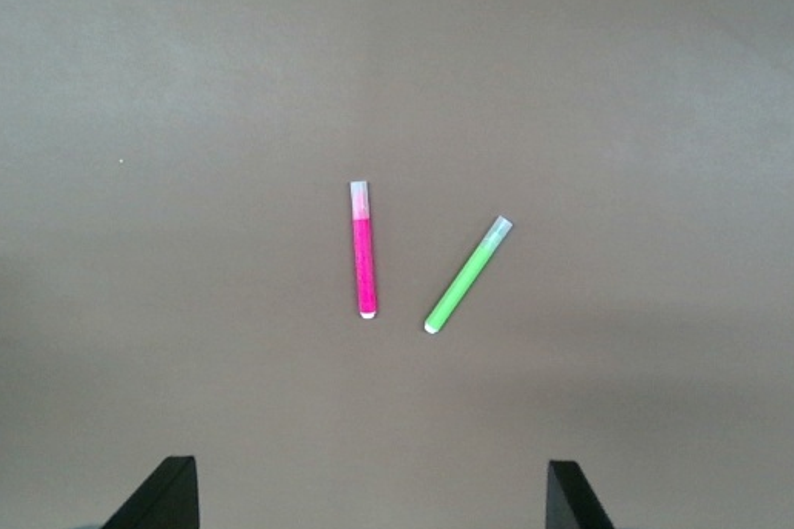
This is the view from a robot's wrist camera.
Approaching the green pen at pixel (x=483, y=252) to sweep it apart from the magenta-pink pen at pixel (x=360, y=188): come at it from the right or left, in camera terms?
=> left
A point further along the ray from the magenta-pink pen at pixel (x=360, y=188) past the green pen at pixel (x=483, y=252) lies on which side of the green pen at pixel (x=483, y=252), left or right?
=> right
